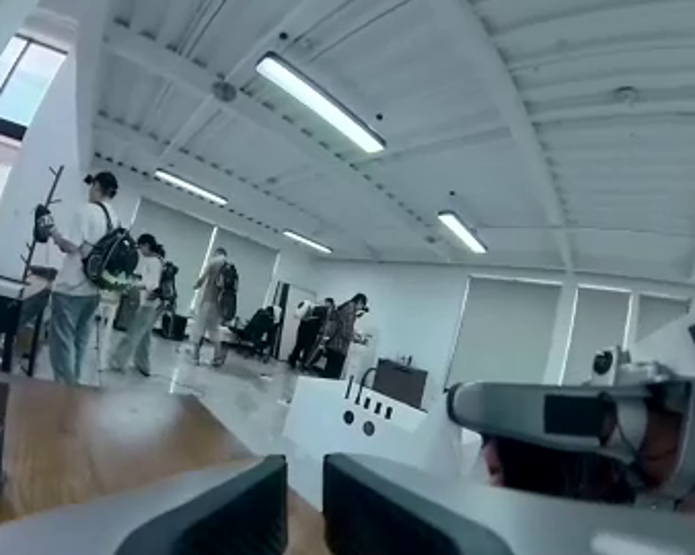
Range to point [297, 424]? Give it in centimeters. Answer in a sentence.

Relative to the camera, point [297, 424] sits at a depth of 245.2 centimeters.

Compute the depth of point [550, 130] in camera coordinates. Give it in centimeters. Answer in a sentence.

The distance from the camera to point [550, 130] is 211.1 centimeters.

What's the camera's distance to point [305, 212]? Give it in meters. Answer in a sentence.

From the viewpoint of this photo, point [305, 212] is 4.861 meters away.

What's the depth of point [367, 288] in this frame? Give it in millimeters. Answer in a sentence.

The camera sees point [367, 288] at a depth of 5326 millimeters.

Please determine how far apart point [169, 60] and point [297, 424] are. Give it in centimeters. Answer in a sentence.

Point [169, 60] and point [297, 424] sit about 322.3 centimeters from each other.

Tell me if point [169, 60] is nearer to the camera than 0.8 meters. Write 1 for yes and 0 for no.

0

